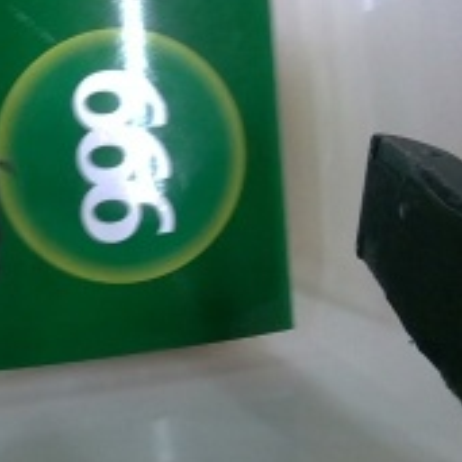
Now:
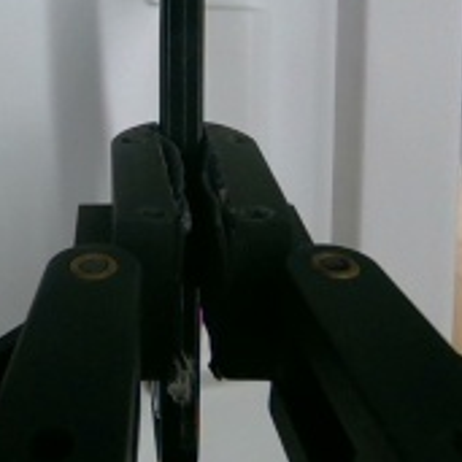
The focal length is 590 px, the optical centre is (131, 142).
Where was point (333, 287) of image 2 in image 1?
on the gripper
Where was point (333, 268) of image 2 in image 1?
on the gripper
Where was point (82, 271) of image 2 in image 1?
on the gripper
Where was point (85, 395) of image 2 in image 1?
on the gripper
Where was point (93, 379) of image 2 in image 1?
on the gripper
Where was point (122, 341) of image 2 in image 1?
on the gripper
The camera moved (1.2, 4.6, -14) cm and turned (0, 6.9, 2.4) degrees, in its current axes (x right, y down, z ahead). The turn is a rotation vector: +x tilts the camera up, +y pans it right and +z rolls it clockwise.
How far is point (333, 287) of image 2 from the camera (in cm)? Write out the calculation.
Match in image 1: it moves with the camera, so can't triangulate
Depth by eye ≈ 6.8 cm
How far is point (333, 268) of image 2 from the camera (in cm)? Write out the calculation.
Match in image 1: it moves with the camera, so can't triangulate
Depth by eye ≈ 7.3 cm
